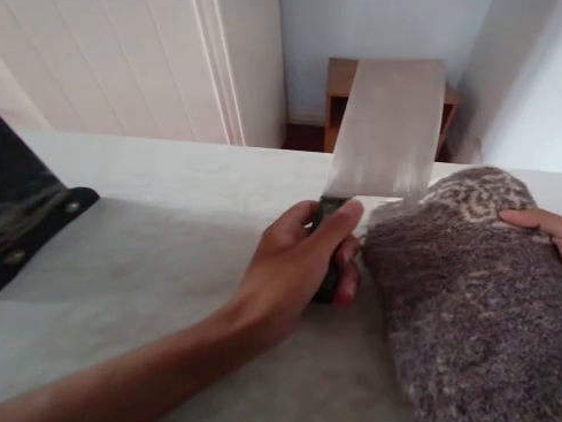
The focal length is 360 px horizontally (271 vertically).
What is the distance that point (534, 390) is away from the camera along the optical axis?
19.2 centimetres

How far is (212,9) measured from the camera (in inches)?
28.65

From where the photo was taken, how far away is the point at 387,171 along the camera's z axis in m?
0.27

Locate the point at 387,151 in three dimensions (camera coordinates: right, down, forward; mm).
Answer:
(82, -61, 277)

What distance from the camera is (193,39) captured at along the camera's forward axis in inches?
31.44

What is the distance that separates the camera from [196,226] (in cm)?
38.1

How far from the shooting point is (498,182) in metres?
0.28

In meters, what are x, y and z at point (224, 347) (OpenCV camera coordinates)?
(-0.026, 0.100, 0.249)

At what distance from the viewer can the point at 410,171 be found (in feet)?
0.86

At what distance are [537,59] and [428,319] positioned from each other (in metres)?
0.94

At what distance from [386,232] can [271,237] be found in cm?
8.9

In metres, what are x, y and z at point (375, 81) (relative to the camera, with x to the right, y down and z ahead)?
(0.078, -0.151, 0.294)

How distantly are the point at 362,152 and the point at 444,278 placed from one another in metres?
0.14

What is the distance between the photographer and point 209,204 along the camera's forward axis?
1.314 feet

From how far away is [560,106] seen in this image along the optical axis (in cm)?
63.0
